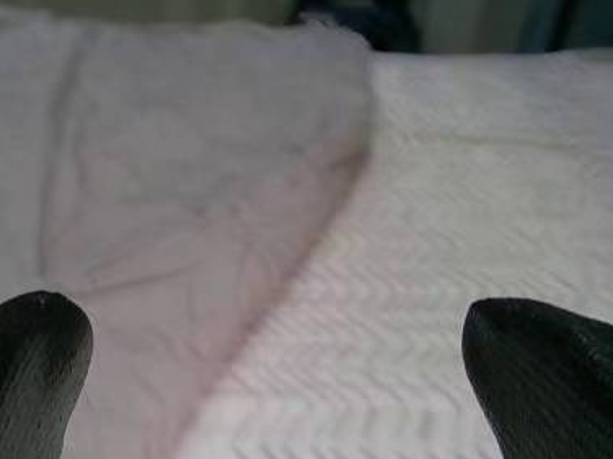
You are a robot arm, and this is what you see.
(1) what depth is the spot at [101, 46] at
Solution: It's about 97.9 centimetres away.
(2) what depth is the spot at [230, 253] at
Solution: It's about 55.7 centimetres away.
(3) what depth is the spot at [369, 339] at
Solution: It's about 52.4 centimetres away.
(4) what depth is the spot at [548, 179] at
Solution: It's about 77.3 centimetres away.
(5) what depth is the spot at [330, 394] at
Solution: It's about 46.9 centimetres away.
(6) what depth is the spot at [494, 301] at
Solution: It's about 10.3 centimetres away.
